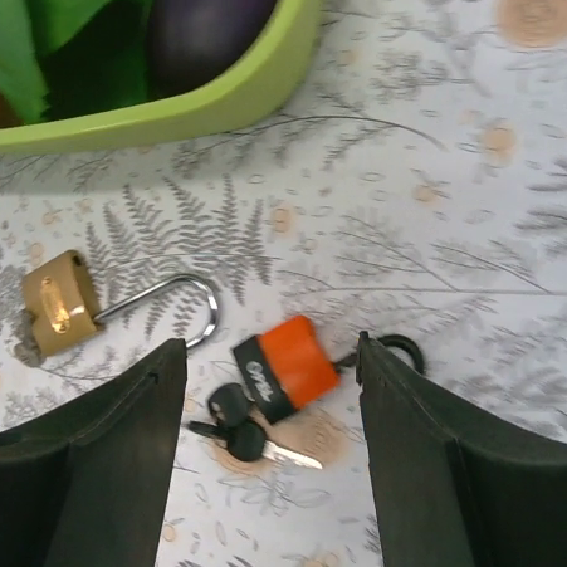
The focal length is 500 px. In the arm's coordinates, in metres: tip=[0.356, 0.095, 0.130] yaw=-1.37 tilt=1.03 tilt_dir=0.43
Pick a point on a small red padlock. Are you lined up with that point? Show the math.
Small red padlock: at (294, 362)
Spot straight below the gripper: (354, 347)
Error right in the image ≈ -0.025 m
Error up in the image ≈ -0.007 m
Image right, in the arm's axes = (cos(yaw), sin(yaw)) = (cos(-1.37), sin(-1.37)) = (0.199, -0.980)
Image up, in the arm's axes = (-sin(yaw), cos(yaw)) = (0.980, 0.199)
Move = error right * image right + error up * image up = -0.025 * (0.199, -0.980) + (-0.007) * (0.980, 0.199) = (-0.012, 0.023) m
Goal = tip + move = (0.356, 0.095) + (-0.012, 0.023) = (0.344, 0.118) m
Length of the move = sqrt((-0.012)^2 + 0.023^2) = 0.026 m
Lined up (within 0.02 m)? 0.026 >= 0.02, so no
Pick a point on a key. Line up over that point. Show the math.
Key: at (252, 438)
Spot straight below the gripper: (354, 347)
Error right in the image ≈ -0.055 m
Error up in the image ≈ -0.048 m
Image right, in the arm's axes = (cos(yaw), sin(yaw)) = (cos(-1.37), sin(-1.37)) = (0.199, -0.980)
Image up, in the arm's axes = (-sin(yaw), cos(yaw)) = (0.980, 0.199)
Move = error right * image right + error up * image up = -0.055 * (0.199, -0.980) + (-0.048) * (0.980, 0.199) = (-0.058, 0.044) m
Goal = tip + move = (0.356, 0.095) + (-0.058, 0.044) = (0.298, 0.139) m
Length of the move = sqrt((-0.058)^2 + 0.044^2) = 0.073 m
Lined up before the move (within 0.02 m)? 0.073 >= 0.02, so no
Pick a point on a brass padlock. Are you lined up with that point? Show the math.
Brass padlock: at (63, 303)
Spot straight below the gripper: (354, 347)
Error right in the image ≈ -0.180 m
Error up in the image ≈ 0.027 m
Image right, in the arm's axes = (cos(yaw), sin(yaw)) = (cos(-1.37), sin(-1.37)) = (0.199, -0.980)
Image up, in the arm's axes = (-sin(yaw), cos(yaw)) = (0.980, 0.199)
Move = error right * image right + error up * image up = -0.180 * (0.199, -0.980) + 0.027 * (0.980, 0.199) = (-0.009, 0.182) m
Goal = tip + move = (0.356, 0.095) + (-0.009, 0.182) = (0.347, 0.277) m
Length of the move = sqrt((-0.009)^2 + 0.182^2) = 0.182 m
Lined up (within 0.02 m)? 0.182 >= 0.02, so no
